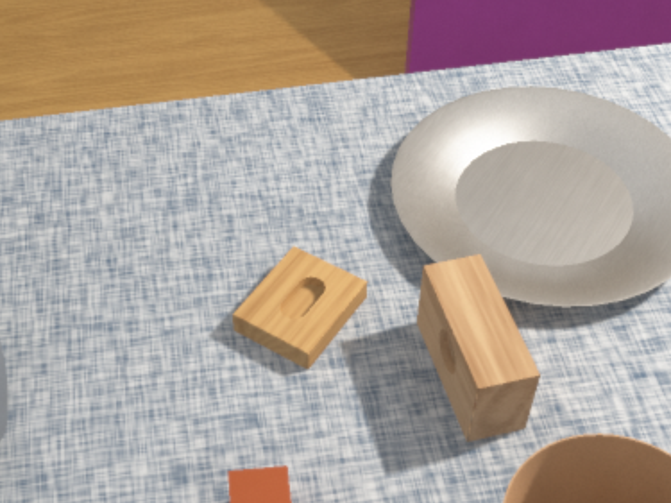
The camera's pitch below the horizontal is 48 degrees.
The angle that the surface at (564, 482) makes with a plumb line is 7 degrees.
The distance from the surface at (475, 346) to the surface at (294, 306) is 12.9cm.
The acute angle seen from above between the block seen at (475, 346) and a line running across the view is 74 degrees.
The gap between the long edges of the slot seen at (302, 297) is 1.8cm.
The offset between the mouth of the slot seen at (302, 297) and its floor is 0.8cm.
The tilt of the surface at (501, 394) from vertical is 0 degrees.
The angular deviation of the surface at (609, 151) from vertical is 70 degrees.
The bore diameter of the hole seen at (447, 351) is 2.7cm.
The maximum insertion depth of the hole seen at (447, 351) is 0.5cm.
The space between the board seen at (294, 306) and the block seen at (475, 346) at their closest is 3.7cm.
